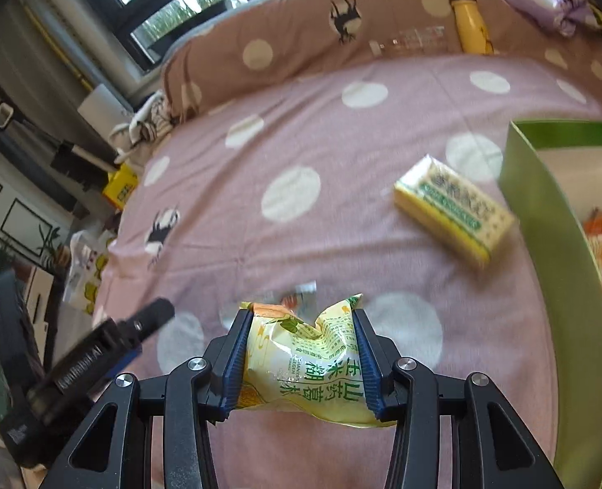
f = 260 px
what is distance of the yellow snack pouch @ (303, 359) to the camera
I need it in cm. 9.4 centimeters
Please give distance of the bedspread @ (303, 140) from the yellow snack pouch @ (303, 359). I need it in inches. 11.2 inches
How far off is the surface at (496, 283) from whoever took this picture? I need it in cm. 15.1 centimeters
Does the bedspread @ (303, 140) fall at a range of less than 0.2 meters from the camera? no
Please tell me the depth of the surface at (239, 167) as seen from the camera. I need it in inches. 13.0 inches
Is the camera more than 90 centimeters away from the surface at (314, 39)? no
